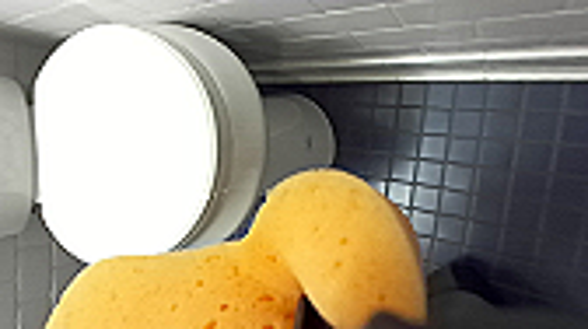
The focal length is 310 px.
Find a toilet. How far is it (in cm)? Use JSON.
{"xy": [166, 148], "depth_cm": 35.4}
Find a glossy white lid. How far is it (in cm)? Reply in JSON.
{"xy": [127, 138], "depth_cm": 39.7}
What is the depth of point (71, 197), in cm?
49.4
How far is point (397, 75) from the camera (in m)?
0.63
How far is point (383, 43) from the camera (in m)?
0.48
